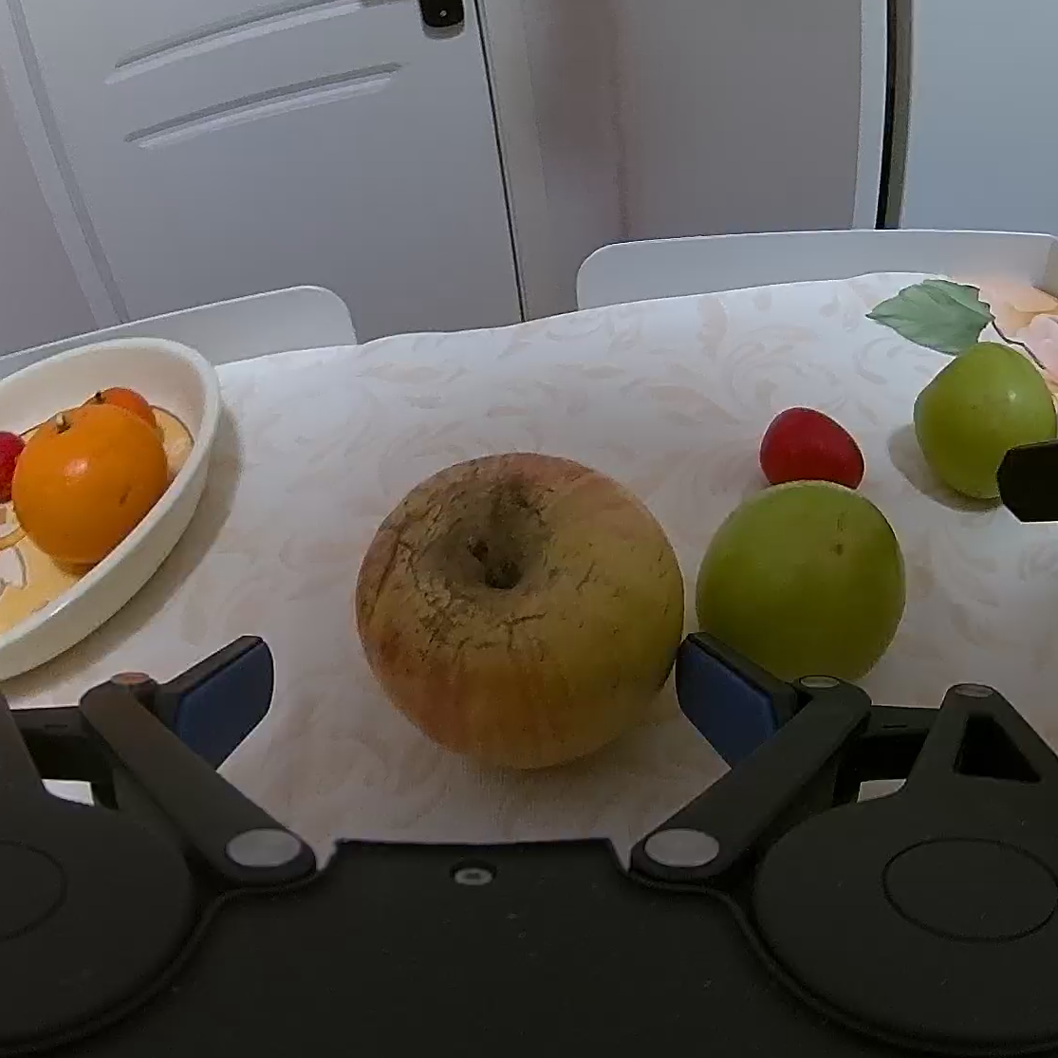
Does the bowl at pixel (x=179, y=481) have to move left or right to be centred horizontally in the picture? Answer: Right
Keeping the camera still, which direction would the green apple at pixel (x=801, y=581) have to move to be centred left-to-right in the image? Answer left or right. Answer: Left
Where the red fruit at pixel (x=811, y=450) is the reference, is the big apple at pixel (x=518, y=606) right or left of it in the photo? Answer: Left
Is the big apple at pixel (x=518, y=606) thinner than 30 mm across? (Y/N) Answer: N
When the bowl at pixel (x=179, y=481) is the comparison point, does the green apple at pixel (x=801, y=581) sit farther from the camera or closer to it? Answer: Closer
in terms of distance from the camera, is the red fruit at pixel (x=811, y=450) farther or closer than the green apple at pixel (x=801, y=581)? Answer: Farther
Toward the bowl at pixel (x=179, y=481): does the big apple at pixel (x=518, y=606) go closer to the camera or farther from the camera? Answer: Farther
